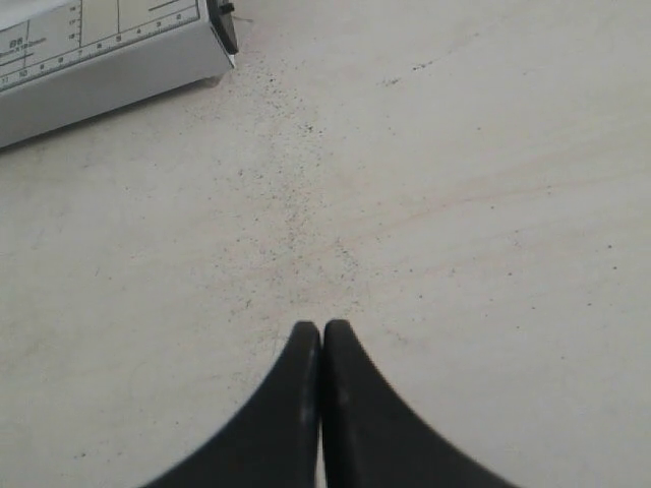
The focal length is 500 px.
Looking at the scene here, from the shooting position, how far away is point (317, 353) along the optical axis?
99mm

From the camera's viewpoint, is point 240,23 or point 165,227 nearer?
point 165,227

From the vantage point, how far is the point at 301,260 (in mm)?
205

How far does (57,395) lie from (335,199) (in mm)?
139

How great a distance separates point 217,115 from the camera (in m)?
0.250

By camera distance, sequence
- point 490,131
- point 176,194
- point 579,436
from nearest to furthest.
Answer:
point 579,436
point 490,131
point 176,194

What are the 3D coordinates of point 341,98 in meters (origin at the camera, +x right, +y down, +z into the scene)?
(0.008, -0.059, 0.236)

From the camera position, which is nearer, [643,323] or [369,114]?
[643,323]

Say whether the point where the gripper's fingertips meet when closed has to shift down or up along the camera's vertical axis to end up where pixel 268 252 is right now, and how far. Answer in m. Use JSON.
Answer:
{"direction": "up", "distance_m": 0.020}

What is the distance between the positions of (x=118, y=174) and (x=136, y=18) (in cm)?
7.4

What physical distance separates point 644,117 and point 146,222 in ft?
0.699

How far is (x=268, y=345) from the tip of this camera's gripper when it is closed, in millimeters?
78

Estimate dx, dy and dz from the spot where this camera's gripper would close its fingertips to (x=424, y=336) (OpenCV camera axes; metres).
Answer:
(0.037, 0.009, 0.061)

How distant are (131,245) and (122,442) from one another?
0.083 m

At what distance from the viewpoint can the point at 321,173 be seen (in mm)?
221

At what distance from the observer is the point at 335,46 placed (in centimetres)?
25.1

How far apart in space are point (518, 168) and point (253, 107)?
4.96 inches

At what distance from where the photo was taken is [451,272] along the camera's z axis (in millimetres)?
188

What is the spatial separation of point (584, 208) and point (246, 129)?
0.150 m

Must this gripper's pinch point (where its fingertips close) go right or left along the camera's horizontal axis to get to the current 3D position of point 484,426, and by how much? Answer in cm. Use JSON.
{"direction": "right", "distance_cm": 5.3}

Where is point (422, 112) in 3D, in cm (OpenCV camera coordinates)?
(4.4, -4.9, 22.2)

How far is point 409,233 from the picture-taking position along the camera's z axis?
199 millimetres

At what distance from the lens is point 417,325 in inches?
7.20

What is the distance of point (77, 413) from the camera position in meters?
0.201

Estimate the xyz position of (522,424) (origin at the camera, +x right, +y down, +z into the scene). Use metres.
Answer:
(0.064, 0.064, 0.162)

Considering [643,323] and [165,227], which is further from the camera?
[165,227]

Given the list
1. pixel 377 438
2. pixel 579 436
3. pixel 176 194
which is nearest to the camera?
pixel 377 438
